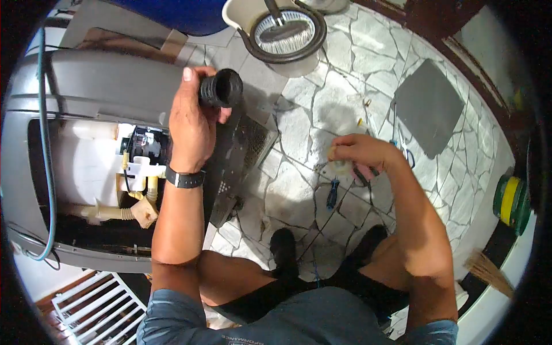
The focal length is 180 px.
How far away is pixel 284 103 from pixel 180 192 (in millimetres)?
534

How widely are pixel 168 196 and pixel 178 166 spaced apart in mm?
57

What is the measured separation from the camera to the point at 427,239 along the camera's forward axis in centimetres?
17.6

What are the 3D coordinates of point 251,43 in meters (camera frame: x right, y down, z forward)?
(-0.062, -0.391, 0.444)

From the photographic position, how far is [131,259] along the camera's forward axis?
0.283 meters

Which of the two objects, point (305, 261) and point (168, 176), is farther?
point (305, 261)

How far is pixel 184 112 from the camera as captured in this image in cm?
17.6

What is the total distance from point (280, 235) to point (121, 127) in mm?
702

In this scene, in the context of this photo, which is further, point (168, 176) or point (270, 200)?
point (270, 200)

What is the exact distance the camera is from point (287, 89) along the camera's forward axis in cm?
63.4

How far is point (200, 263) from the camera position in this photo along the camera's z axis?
1.074 feet

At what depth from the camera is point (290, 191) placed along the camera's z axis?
68.0 centimetres

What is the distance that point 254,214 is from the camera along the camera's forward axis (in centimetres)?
74.0

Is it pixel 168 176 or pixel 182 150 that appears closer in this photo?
pixel 182 150

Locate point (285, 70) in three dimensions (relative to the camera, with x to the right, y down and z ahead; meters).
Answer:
(0.055, -0.386, 0.612)

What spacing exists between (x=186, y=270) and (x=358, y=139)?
42.1 centimetres

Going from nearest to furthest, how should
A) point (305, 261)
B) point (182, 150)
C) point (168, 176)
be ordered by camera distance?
point (182, 150) → point (168, 176) → point (305, 261)

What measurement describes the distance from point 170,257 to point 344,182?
59.4 cm

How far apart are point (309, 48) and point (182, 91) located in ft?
1.335

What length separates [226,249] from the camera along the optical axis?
79.8cm

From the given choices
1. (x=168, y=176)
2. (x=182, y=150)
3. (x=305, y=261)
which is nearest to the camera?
(x=182, y=150)

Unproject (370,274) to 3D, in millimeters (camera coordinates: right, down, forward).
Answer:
(252, 263, 337)

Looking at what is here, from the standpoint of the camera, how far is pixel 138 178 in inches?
13.69
